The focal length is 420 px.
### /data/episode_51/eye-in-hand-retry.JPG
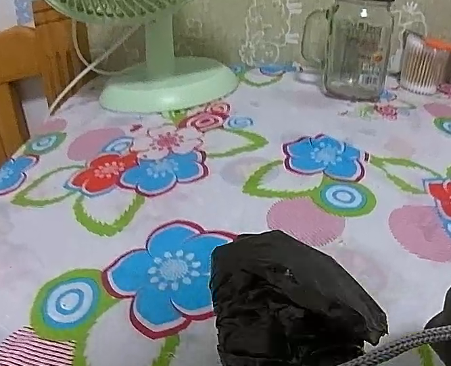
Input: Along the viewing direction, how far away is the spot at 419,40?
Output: 19.5 inches
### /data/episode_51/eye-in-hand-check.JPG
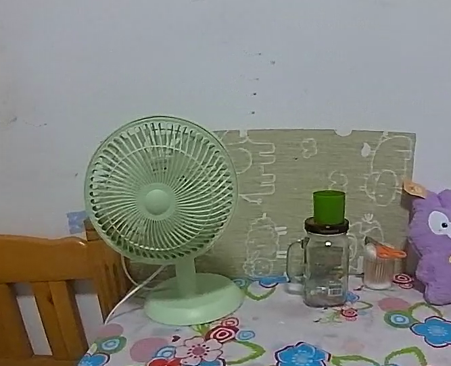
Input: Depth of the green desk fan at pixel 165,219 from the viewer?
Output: 21.9 inches
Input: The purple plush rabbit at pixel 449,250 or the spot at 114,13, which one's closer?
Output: the purple plush rabbit at pixel 449,250
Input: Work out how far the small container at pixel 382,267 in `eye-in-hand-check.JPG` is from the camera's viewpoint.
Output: 27.0 inches
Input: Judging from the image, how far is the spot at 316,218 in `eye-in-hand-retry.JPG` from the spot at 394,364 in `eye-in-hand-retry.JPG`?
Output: 4.9 inches
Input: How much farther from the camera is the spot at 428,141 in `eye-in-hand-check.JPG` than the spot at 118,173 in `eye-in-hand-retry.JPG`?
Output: 14.7 inches
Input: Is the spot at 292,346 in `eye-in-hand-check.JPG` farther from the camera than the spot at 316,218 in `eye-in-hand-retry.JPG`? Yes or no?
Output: yes
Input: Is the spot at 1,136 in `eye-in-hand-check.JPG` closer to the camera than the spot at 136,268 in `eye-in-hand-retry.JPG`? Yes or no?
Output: no
